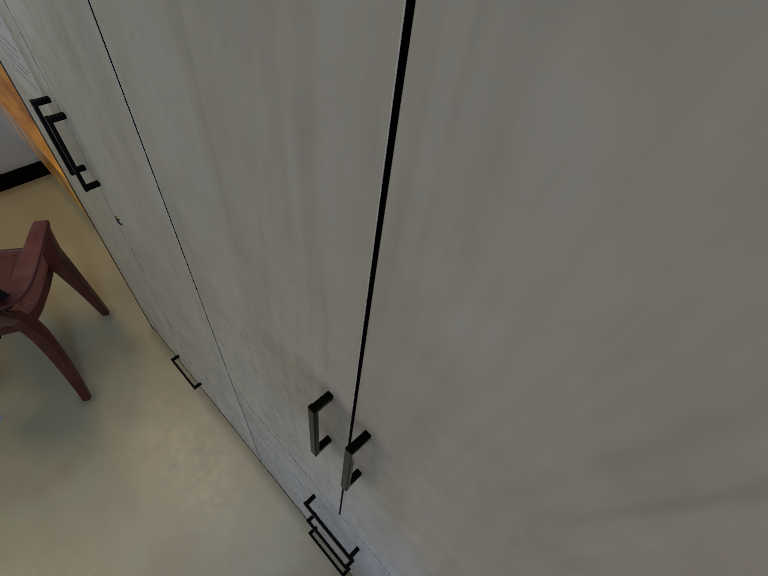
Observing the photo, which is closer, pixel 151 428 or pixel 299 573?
pixel 299 573

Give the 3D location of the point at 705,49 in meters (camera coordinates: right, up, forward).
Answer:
(0.089, 0.066, 0.122)

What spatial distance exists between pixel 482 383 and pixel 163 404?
6.018 feet

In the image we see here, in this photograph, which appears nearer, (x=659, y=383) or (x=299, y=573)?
(x=659, y=383)

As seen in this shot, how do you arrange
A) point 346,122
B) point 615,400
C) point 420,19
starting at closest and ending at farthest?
point 420,19 < point 615,400 < point 346,122

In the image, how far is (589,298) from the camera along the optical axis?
0.19 m

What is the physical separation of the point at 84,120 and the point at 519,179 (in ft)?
2.67

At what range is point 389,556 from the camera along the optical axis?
83.4 cm

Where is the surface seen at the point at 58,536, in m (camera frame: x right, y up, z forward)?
(-1.097, -0.837, 1.493)

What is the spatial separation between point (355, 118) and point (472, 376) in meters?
0.18

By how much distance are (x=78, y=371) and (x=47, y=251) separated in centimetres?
55.3

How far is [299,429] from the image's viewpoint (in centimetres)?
81.1

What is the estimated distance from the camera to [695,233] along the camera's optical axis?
0.15m

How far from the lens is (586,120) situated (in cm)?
15.5

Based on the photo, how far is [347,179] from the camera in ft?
0.92

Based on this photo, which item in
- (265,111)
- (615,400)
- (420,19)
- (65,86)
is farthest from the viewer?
(65,86)

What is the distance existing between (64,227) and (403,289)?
2.63 metres

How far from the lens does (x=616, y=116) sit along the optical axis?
0.15 m

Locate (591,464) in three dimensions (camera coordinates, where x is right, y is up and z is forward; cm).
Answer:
(11.9, -10.1, 25.5)

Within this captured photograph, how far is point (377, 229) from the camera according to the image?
287 millimetres

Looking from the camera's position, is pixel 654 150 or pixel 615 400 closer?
pixel 654 150

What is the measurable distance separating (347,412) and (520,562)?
239mm

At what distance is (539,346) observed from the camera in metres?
0.23
